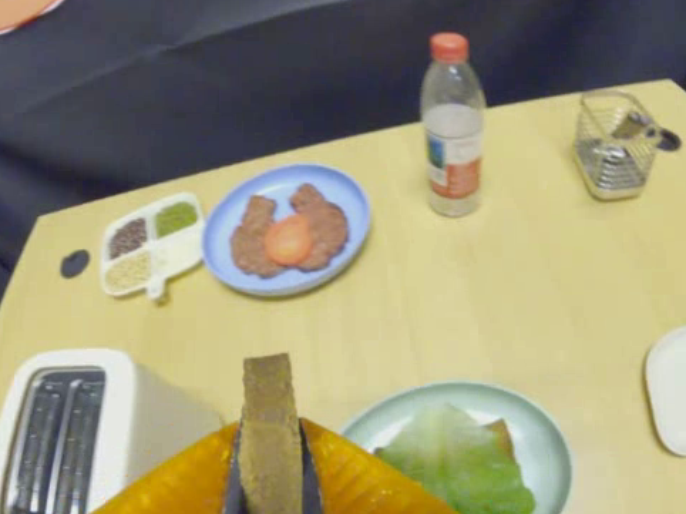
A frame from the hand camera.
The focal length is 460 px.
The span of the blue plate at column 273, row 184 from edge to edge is 21 cm.
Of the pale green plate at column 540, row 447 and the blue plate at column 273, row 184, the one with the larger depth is the blue plate.
